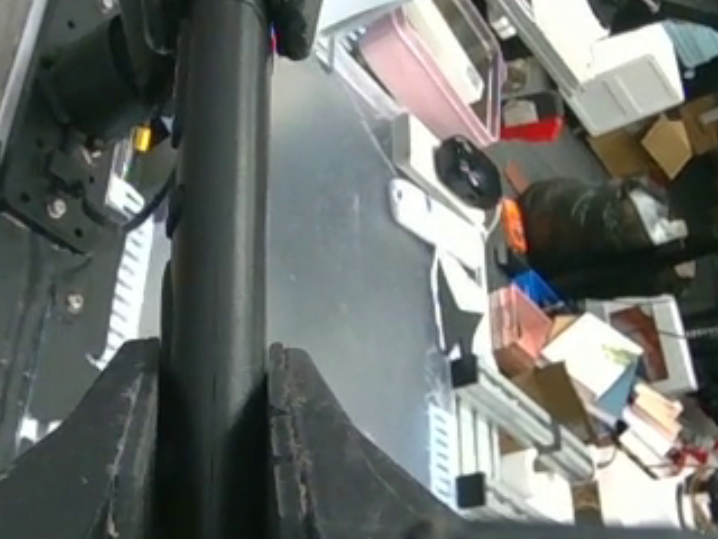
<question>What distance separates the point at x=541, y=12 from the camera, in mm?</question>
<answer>Approximately 1481 mm.</answer>
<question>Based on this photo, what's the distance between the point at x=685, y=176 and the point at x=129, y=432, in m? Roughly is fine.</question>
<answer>Approximately 4.28 m.</answer>
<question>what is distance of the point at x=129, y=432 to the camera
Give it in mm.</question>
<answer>Approximately 101 mm.</answer>
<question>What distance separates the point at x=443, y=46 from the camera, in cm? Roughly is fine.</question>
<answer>Approximately 102 cm.</answer>
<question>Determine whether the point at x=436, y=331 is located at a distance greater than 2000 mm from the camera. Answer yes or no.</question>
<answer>No.</answer>
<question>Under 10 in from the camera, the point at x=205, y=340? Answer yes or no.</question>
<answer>Yes.</answer>
